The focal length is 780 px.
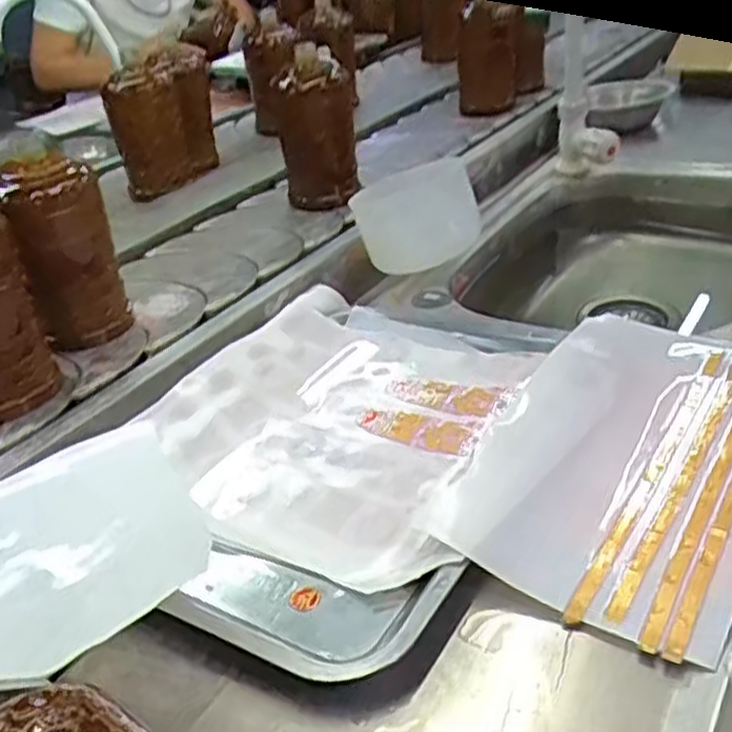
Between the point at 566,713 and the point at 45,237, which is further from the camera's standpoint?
the point at 45,237

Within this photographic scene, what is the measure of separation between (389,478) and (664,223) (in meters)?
0.853

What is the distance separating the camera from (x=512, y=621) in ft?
1.366

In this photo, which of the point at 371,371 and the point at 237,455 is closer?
the point at 237,455

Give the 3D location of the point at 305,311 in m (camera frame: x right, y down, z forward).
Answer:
(-0.058, -0.052, 0.742)

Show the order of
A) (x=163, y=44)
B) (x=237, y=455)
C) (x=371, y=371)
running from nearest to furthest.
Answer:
(x=237, y=455), (x=371, y=371), (x=163, y=44)

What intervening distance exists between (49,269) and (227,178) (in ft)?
1.713

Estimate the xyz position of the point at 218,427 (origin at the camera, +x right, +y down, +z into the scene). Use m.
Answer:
(-0.113, 0.047, 0.597)

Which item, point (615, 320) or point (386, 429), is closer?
point (386, 429)

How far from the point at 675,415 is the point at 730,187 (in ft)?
2.405

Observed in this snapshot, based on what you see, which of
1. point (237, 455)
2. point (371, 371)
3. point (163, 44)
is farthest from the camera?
point (163, 44)

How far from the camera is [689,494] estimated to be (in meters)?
0.472

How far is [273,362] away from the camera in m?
0.669

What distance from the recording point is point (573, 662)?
0.390 metres

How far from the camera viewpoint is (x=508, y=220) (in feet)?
3.755

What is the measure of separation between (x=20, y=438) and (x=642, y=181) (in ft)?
3.289

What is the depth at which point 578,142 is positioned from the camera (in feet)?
3.845

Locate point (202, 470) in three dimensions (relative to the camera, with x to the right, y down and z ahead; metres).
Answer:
(-0.118, 0.076, 0.562)

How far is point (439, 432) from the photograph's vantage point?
57.4 cm

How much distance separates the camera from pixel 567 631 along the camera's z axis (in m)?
0.404

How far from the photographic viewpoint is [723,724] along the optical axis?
342mm

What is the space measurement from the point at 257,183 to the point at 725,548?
0.804 meters

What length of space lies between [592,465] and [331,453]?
0.182 metres
